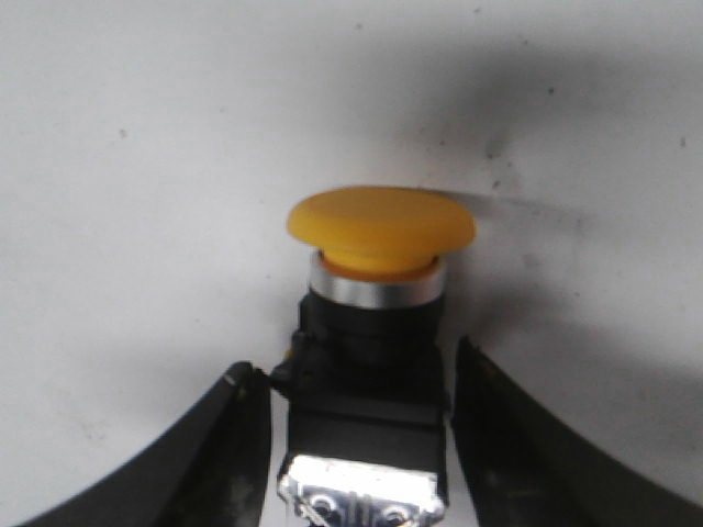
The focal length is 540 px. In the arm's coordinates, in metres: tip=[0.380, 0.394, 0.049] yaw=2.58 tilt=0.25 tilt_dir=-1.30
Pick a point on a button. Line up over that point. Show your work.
Button: pixel (374, 363)
Where the gripper would land: (362, 399)
Gap right in the picture: about 0.003 m
Gap up in the picture: about 0.012 m
Picture right, in the arm's axes = (cos(yaw), sin(yaw)) = (cos(2.58), sin(2.58)) = (-0.846, 0.533)
Picture up, in the arm's axes = (-sin(yaw), cos(yaw)) = (-0.533, -0.846)
Move = gap right * picture right + gap up * picture up = 0.003 * (-0.846, 0.533) + 0.012 * (-0.533, -0.846) = (-0.009, -0.009) m
New position = tip + move = (0.380, 0.394) + (-0.009, -0.009) = (0.371, 0.385) m
Distance to move = sqrt((-0.009)^2 + (-0.009)^2) = 0.013 m
Already lined up (within 0.02 m)? 0.013 < 0.02, so yes
